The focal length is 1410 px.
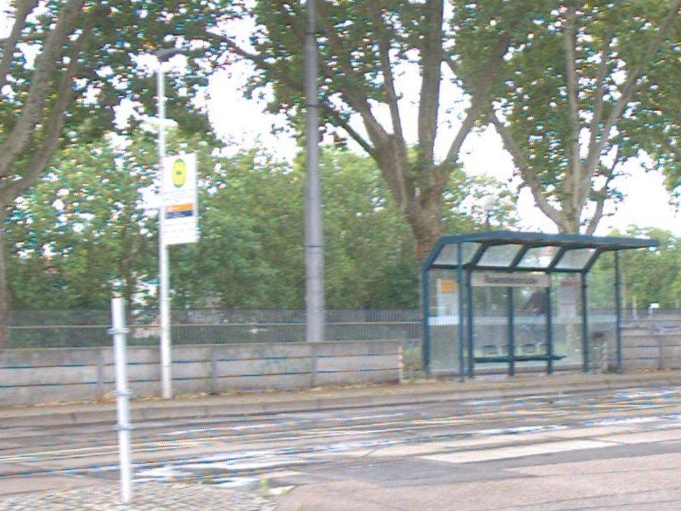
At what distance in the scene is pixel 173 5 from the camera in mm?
27631

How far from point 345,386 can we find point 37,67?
9046 millimetres

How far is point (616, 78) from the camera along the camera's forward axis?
42930mm

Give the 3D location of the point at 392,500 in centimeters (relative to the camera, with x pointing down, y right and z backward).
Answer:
(164, 36, -982)

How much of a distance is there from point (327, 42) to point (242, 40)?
425 cm

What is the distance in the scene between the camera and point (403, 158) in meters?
32.3

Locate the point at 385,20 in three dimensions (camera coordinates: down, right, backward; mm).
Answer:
(-4931, 1013, -31368)

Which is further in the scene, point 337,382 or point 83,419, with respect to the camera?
point 337,382

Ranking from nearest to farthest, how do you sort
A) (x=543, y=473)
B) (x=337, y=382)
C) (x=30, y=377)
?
(x=543, y=473) → (x=30, y=377) → (x=337, y=382)

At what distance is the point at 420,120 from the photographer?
32.9m

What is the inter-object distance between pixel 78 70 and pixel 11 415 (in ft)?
38.5

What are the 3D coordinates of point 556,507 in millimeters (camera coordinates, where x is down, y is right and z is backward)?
(1643, 1478, -9512)

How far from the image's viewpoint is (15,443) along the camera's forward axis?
1415cm

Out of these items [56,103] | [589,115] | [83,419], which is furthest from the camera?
[589,115]

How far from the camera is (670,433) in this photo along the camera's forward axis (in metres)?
13.9

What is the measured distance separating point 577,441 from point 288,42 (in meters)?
21.1

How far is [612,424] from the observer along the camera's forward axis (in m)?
15.3

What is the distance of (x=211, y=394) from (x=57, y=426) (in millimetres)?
4634

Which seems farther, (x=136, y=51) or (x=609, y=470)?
(x=136, y=51)

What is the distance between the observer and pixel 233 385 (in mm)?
22849

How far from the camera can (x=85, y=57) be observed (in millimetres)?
30378

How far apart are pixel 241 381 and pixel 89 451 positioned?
9.82 metres

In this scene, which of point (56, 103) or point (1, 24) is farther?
point (1, 24)
